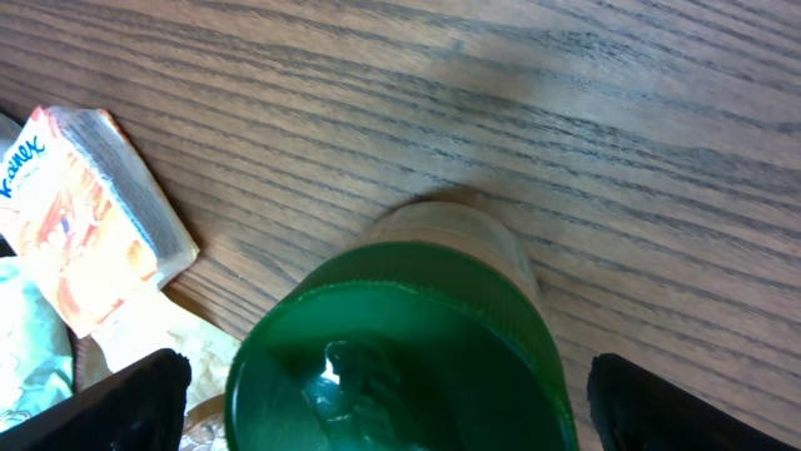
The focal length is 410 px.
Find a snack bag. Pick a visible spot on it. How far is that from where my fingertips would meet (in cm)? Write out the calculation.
Where the fingertips would meet: at (396, 372), depth ≈ 9.5 cm
Snack bag: at (93, 229), depth ≈ 14.7 cm
Ahead = object depth − fingertip depth = 14.7 − 9.5 = 5.2 cm
Right of the fingertips ≈ -11.1 cm
Down from the fingertips ≈ -3.3 cm
Straight-line distance = √(ahead² + right² + down²) = √(5.2² + (-11.1)² + (-3.3)²) = 12.7 cm
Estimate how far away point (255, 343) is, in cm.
7.3
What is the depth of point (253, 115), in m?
0.156
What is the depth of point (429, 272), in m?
0.073
